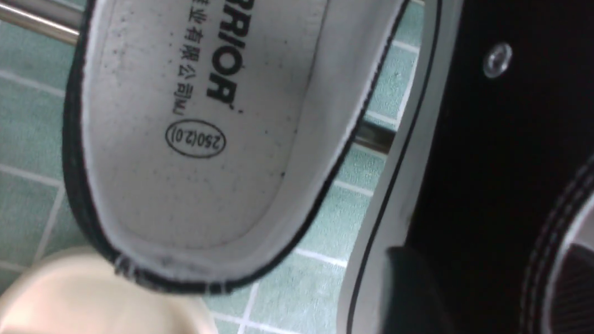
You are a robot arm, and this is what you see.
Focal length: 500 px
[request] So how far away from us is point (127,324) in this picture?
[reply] 8.3 in.
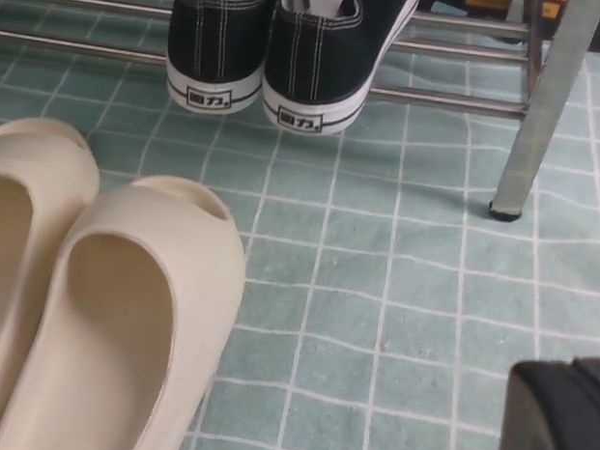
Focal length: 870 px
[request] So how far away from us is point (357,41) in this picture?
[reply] 21.4 in.
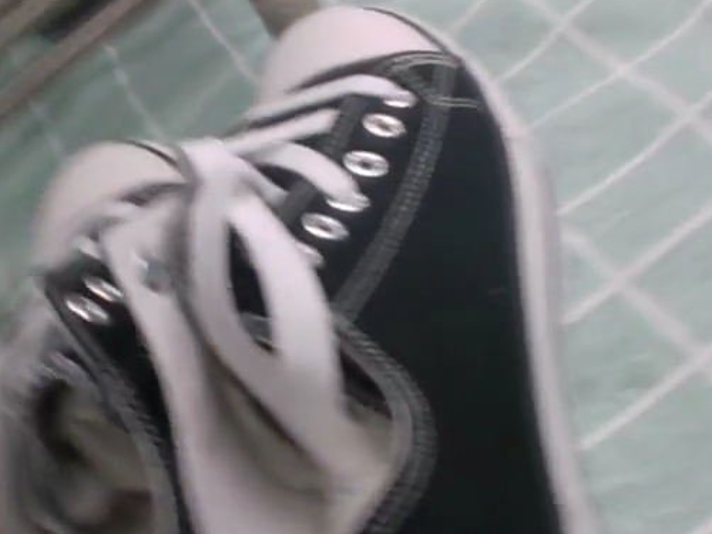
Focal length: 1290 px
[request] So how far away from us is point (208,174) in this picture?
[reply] 12.1 in.
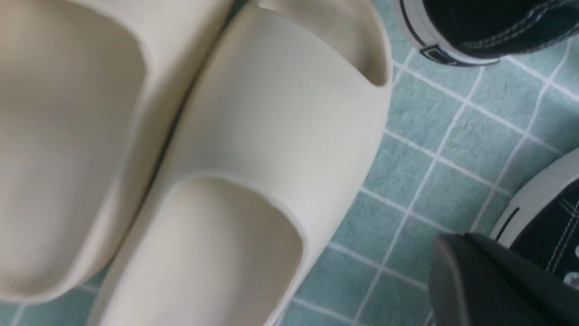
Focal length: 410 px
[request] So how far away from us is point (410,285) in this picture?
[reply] 10.7 in.
